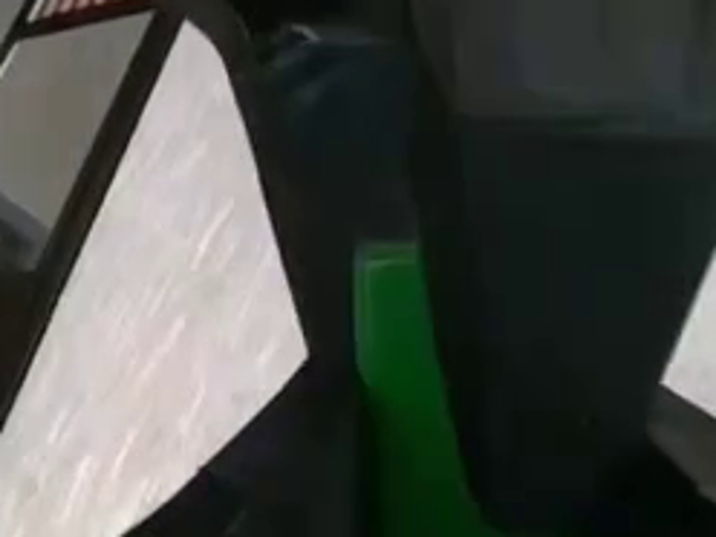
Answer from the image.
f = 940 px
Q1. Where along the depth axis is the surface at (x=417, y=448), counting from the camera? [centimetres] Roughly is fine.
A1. 10cm

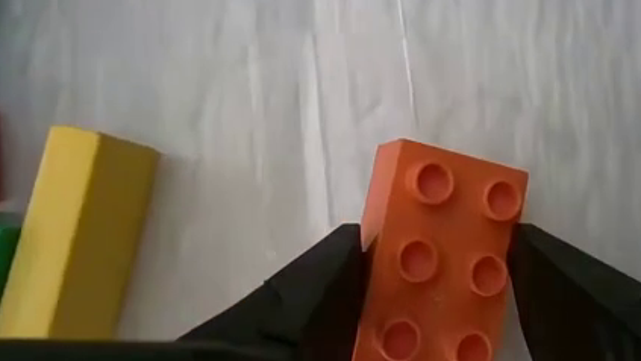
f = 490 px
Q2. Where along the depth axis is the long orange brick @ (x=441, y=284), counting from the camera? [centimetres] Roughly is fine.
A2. 10cm

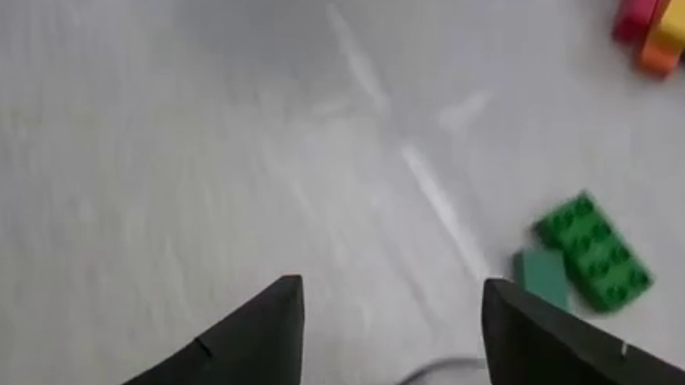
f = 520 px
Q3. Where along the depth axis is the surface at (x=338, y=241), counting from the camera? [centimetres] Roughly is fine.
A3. 30cm

